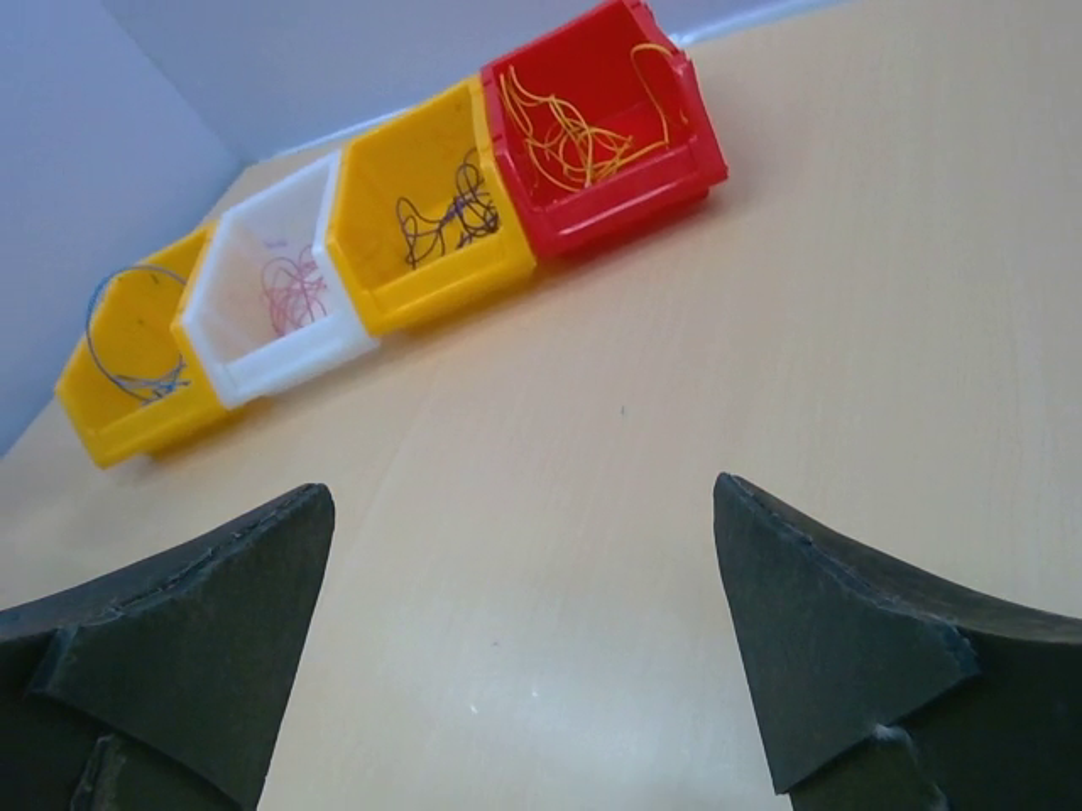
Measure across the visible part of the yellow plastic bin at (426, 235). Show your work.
Actual span: about 11.9 cm
Edges: (328, 249), (501, 178)
Apparent span = sqrt((501 - 328)^2 + (249 - 178)^2) = 187 px
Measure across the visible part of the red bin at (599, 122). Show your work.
Actual span: about 12.0 cm
Edges: (499, 167), (697, 83)
Apparent span = sqrt((697 - 499)^2 + (167 - 83)^2) = 215 px
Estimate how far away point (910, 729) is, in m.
0.069
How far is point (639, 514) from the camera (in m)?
0.300
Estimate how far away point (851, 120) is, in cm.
40.0
